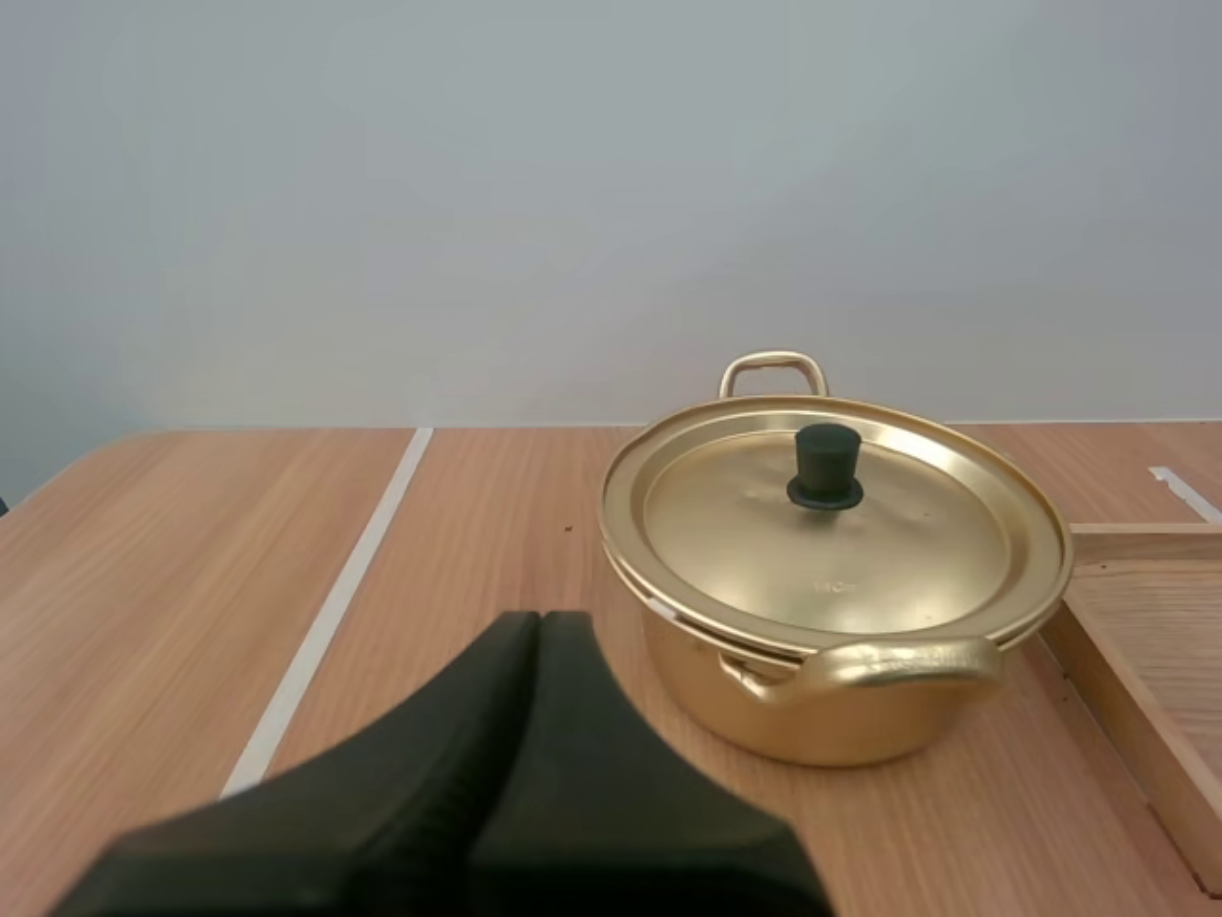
The pot at (802,698) or the table at (191,574): which one is farther away from the camera?
=> table
how long the black knob at (825,470) in real life
Give it in mm. Just the number.
=> 32
Is the black knob at (825,470) more than 40 millimeters wide, edge to edge? True or false?
=> false
If you stretched a string from the table at (191,574) straight to the pot at (802,698), how long would it be (mm)? Just the number.
=> 306
